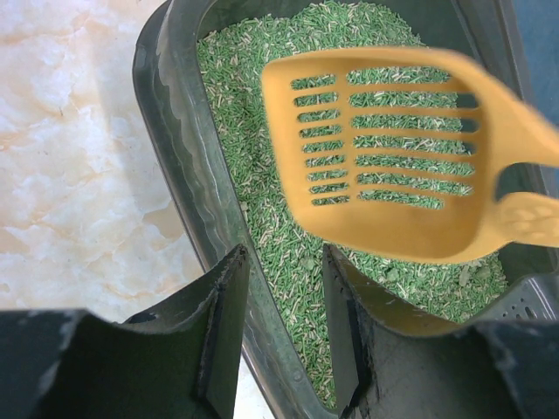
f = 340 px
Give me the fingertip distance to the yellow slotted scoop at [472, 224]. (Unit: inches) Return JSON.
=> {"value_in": 3.2}
